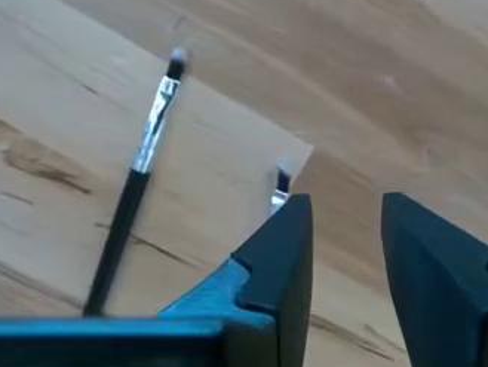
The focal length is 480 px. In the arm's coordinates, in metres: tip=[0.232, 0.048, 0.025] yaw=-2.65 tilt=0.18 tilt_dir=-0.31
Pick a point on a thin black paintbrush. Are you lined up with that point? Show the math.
Thin black paintbrush: at (140, 173)
Spot straight below the gripper: (360, 161)
Offset right in the image ≈ -0.069 m
Offset up in the image ≈ -0.005 m
Image right, in the arm's axes = (cos(yaw), sin(yaw)) = (cos(-2.65), sin(-2.65)) = (-0.882, -0.472)
Image up, in the arm's axes = (-sin(yaw), cos(yaw)) = (0.472, -0.882)
Move = offset right × image right + offset up × image up = -0.069 × (-0.882, -0.472) + (-0.005) × (0.472, -0.882) = (0.058, 0.037) m
Goal = tip + move = (0.232, 0.048) + (0.058, 0.037) = (0.290, 0.085) m
Distance to move = √(0.058² + 0.037²) = 0.069 m
Lined up (within 0.02 m)? 0.069 ≥ 0.02, so no
